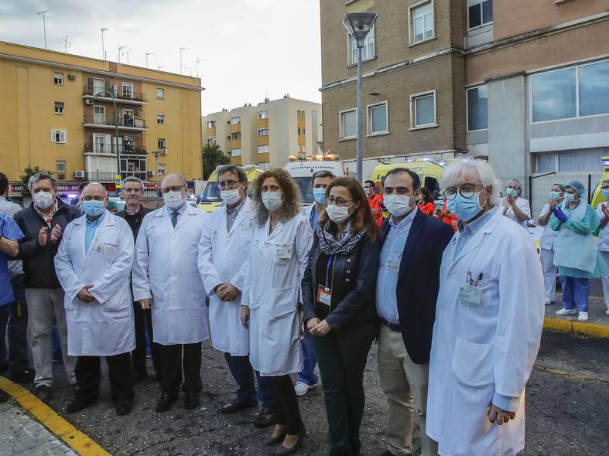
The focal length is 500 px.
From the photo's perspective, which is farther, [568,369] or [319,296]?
[568,369]

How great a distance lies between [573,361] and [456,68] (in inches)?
668

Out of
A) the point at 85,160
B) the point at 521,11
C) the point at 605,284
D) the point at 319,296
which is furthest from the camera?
the point at 85,160

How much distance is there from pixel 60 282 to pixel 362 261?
292cm

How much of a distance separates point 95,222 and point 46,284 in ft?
2.69

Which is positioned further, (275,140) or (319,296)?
(275,140)

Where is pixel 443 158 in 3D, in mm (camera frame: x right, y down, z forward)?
(5358, -2699, 19304)

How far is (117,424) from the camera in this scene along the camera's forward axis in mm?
4055

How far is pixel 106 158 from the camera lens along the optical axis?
4968 cm

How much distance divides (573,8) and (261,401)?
59.9ft

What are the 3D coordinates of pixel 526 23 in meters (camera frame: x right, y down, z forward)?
(8.10, -7.50, 18.20)

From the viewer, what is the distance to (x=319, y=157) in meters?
15.8

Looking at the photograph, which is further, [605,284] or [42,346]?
[605,284]

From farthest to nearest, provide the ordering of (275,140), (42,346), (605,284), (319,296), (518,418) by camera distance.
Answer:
(275,140)
(605,284)
(42,346)
(319,296)
(518,418)

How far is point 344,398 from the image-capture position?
329 centimetres

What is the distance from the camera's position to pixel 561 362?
5430 mm

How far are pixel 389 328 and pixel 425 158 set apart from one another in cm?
1248

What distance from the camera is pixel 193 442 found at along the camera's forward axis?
3.74m

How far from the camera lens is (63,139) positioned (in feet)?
155

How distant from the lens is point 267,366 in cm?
356

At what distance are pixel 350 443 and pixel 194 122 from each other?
5695 cm

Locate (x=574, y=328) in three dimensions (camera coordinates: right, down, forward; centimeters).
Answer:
(356, 133, 673)

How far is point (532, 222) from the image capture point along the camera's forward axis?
348 inches
